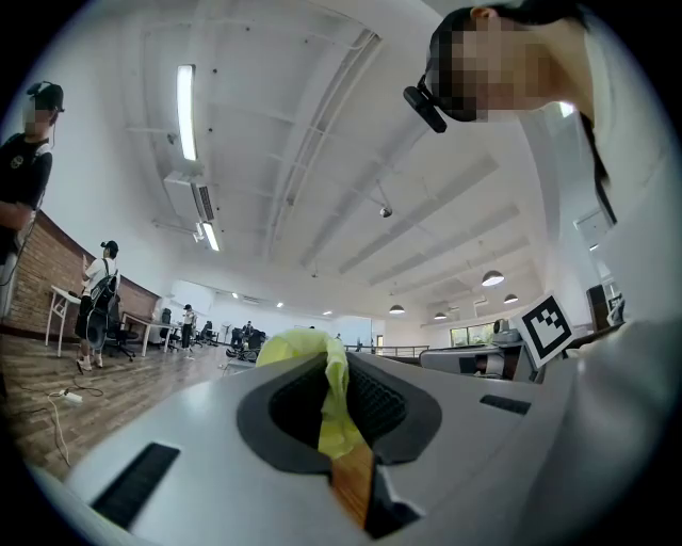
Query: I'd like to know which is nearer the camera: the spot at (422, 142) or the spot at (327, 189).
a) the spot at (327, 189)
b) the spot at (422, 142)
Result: b
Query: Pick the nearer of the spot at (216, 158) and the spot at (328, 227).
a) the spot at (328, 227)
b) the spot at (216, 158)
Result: b
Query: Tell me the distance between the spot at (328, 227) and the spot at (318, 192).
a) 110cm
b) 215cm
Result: a
